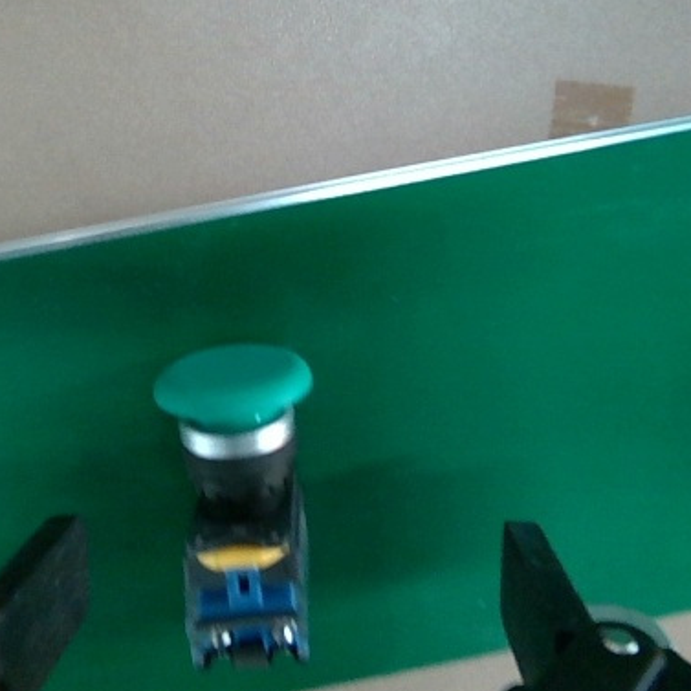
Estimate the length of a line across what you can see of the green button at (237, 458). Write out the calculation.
True span ≈ 7.9 cm
Edges: (231, 345), (250, 661)
Span in pixels = sqrt((250 - 231)^2 + (661 - 345)^2) = 317 px
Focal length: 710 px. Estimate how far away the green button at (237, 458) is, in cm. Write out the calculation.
Distance = focal length * true span / span in pixels = 710 * 7.9 / 317 = 17.7 cm
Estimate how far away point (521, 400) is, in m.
0.20
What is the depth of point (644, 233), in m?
0.19
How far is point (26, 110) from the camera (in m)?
0.24
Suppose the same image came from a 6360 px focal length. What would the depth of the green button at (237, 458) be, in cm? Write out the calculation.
Distance = focal length * true span / span in pixels = 6360 * 7.9 / 317 = 158.5 cm
